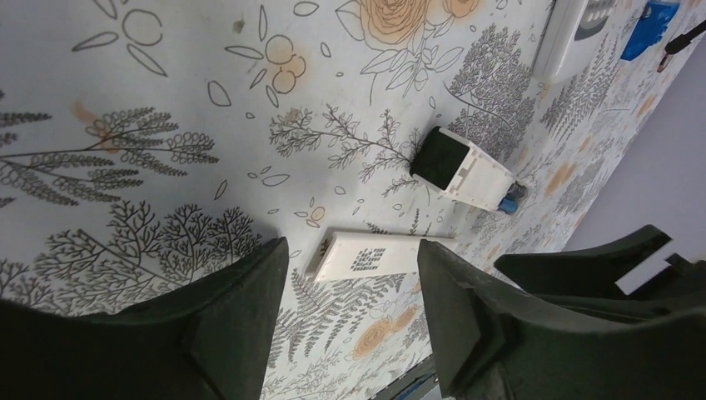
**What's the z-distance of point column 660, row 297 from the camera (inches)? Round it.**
approx. 9 inches

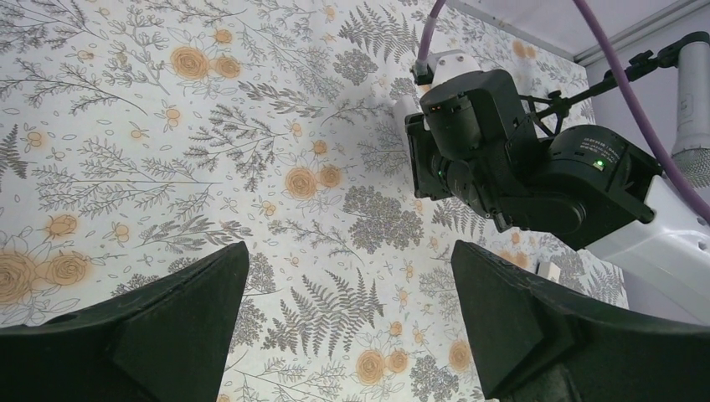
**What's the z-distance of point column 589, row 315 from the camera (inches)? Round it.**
approx. 3 inches

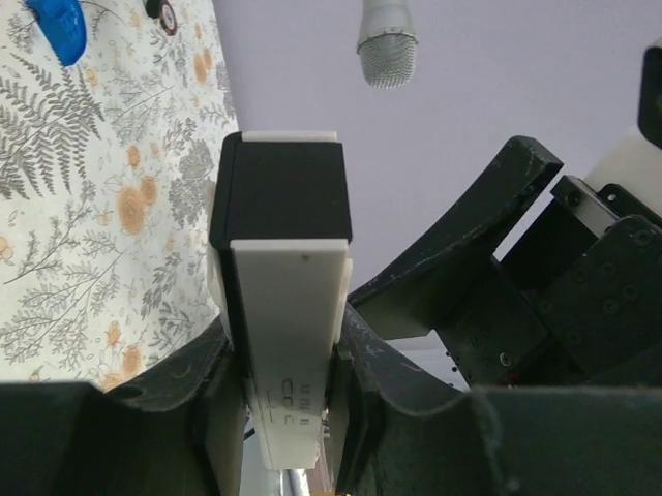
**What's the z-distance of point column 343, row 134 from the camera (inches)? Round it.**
approx. 30 inches

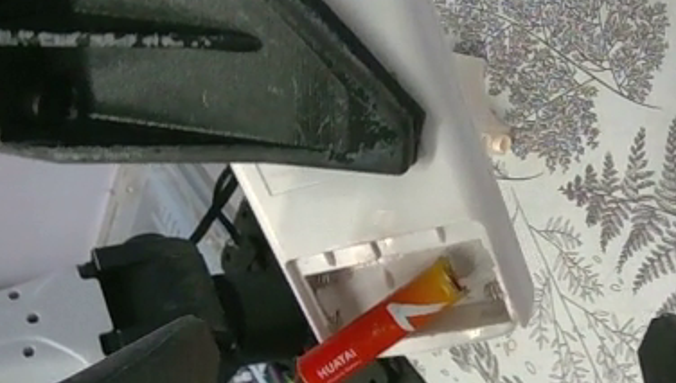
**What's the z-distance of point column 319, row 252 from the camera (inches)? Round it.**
approx. 7 inches

